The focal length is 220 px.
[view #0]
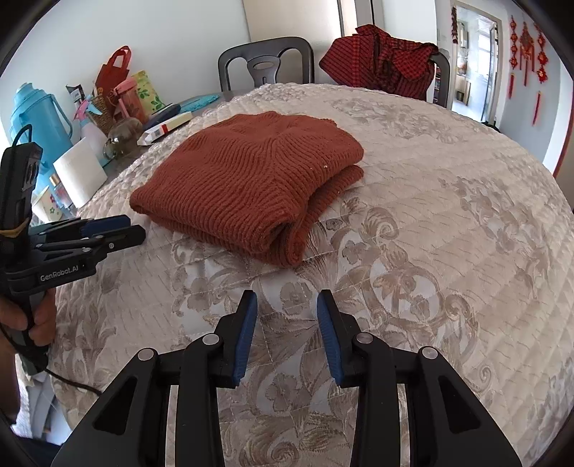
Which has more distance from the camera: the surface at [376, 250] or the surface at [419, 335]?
The surface at [376, 250].
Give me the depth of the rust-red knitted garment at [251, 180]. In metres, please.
0.14 m.
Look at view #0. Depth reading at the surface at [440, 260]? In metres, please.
0.12 m.
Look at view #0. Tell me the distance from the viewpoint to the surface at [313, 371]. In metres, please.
0.10 m.
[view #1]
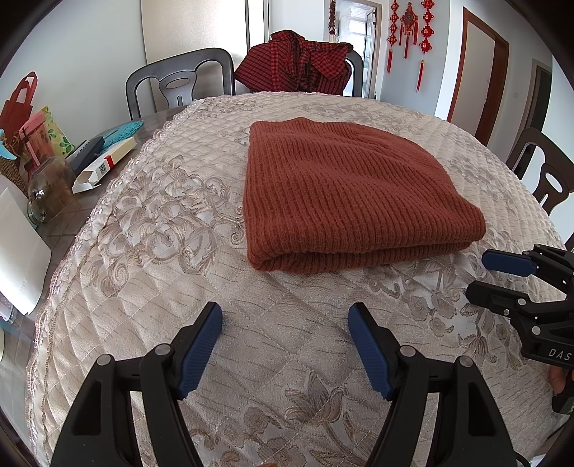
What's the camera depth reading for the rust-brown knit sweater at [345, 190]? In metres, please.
0.12 m.
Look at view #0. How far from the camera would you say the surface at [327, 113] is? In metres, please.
0.31 m.
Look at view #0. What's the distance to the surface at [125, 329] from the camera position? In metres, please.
0.12 m.
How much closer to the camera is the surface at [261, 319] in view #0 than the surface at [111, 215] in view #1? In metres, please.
0.05 m.
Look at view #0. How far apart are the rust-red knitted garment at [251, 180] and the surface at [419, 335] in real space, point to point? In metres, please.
0.14 m.
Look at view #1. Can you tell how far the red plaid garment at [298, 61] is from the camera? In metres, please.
0.55 m.
